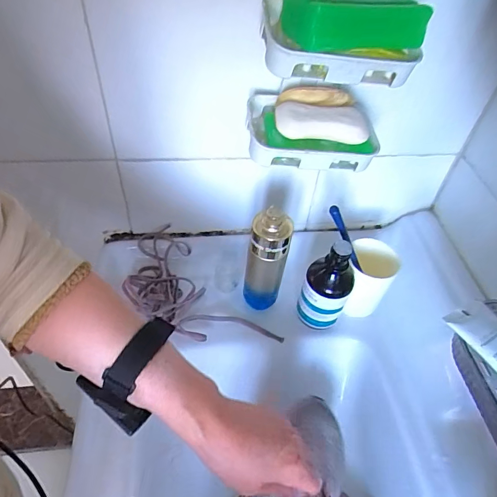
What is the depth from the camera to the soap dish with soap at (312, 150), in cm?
40.2
